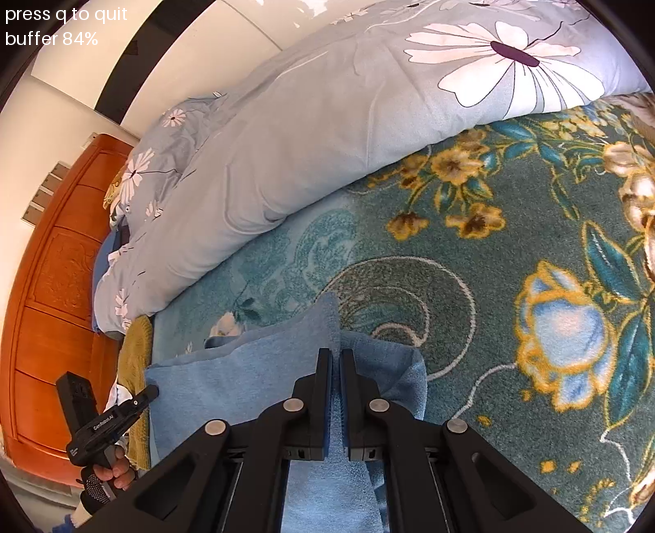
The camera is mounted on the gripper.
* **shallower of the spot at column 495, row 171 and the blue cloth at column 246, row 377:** spot at column 495, row 171
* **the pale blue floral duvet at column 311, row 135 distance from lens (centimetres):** 21.1
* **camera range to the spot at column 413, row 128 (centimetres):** 16.5
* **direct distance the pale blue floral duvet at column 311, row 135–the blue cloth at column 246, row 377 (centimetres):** 22.8
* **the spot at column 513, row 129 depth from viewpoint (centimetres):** 14.3
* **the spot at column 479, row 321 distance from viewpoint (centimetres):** 13.1
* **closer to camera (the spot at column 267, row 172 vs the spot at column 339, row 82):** spot at column 339, row 82
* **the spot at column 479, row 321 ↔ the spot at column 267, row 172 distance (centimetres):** 24.1
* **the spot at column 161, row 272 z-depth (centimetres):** 38.2
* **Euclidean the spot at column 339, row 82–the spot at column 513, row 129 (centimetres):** 17.0
